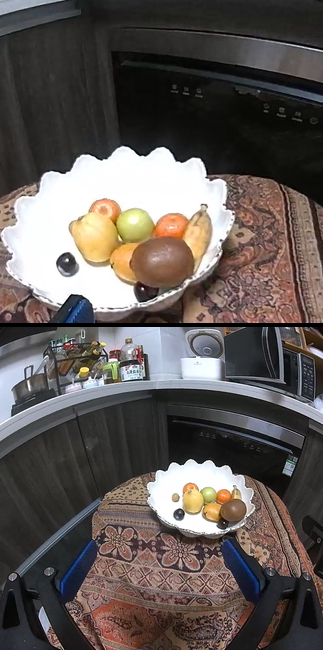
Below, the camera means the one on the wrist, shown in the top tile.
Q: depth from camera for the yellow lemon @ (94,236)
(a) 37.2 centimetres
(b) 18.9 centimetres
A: a
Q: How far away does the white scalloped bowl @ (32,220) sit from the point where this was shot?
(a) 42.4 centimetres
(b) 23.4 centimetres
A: a
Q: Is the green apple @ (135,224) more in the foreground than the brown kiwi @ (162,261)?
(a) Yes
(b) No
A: b
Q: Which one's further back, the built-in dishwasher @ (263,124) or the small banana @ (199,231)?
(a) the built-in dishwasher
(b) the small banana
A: a
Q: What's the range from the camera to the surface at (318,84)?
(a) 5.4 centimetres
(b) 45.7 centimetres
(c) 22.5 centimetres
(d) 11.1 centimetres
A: b
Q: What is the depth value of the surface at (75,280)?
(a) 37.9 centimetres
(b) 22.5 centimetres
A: a
